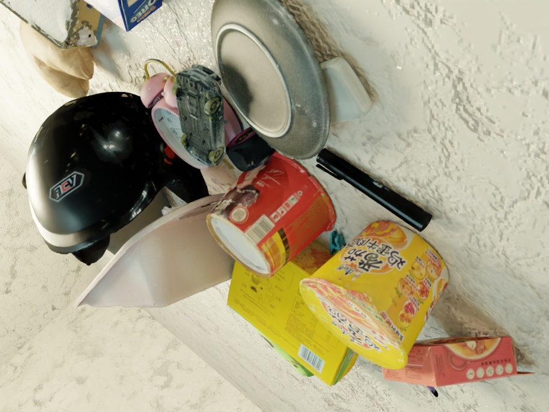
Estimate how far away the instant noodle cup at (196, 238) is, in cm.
101.6
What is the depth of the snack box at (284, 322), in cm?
77.3
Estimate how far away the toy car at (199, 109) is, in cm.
59.2
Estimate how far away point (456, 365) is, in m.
0.599
